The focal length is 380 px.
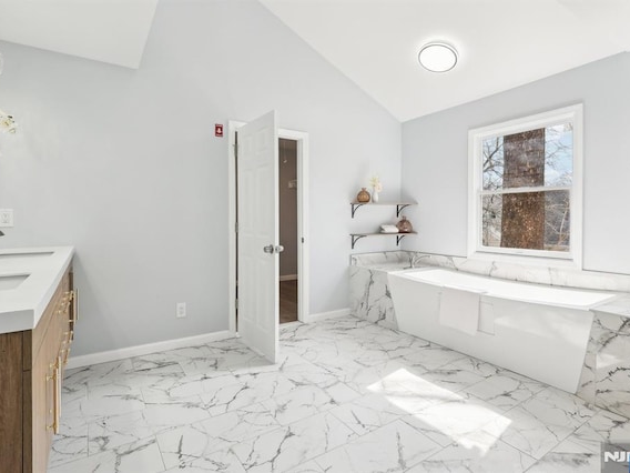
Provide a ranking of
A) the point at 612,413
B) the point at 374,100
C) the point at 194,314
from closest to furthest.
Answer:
the point at 612,413 → the point at 194,314 → the point at 374,100

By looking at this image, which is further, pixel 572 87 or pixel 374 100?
pixel 374 100

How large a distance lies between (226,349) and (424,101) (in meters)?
3.32

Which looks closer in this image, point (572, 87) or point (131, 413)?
point (131, 413)

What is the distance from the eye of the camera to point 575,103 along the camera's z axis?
3097 mm

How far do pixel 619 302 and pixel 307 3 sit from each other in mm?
3483

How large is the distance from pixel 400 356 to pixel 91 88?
10.6 ft

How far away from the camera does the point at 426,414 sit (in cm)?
220

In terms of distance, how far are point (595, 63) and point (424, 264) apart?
243 cm

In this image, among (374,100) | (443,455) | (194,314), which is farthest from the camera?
(374,100)

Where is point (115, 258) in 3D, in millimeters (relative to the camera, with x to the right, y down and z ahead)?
(-1596, 174, 3028)

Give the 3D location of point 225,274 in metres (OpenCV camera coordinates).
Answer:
(-0.83, 0.36, 3.52)

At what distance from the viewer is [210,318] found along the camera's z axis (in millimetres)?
3458

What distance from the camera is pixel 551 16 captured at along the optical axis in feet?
9.22

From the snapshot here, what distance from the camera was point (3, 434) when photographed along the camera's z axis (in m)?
0.97

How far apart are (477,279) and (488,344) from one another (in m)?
0.97

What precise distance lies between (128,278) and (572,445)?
314 cm

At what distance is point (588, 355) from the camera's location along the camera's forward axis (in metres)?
2.30

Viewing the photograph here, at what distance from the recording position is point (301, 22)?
3.76 meters

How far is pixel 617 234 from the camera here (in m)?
2.87

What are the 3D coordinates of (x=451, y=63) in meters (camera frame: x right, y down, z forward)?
(1.29, -1.62, 3.54)

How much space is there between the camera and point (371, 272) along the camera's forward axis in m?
4.07
